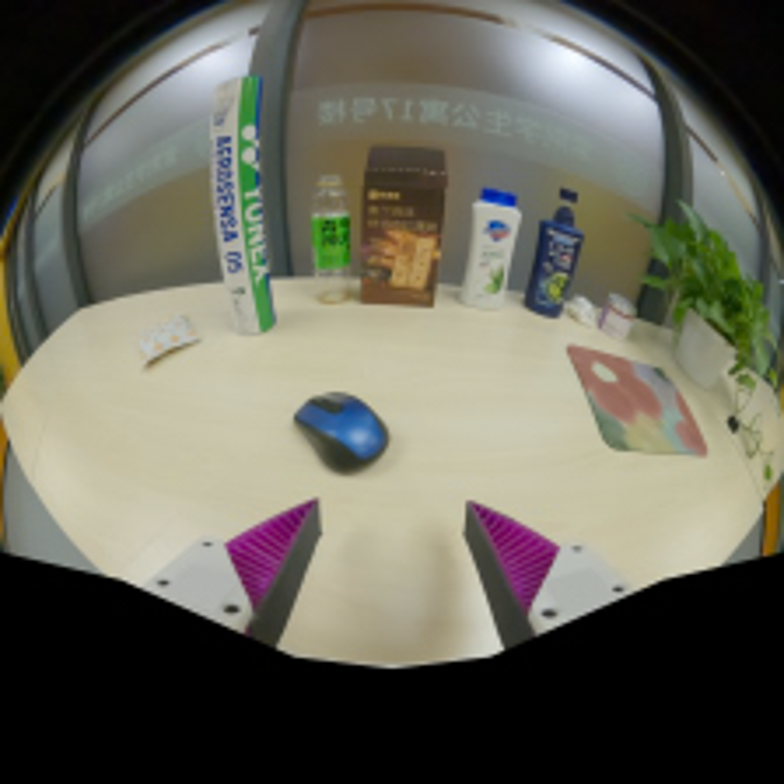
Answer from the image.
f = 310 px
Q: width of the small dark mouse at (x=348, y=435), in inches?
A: 2
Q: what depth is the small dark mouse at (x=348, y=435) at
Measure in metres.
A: 0.24
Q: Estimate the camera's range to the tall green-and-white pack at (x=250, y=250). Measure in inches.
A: 13
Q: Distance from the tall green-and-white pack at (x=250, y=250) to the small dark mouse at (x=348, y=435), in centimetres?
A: 27
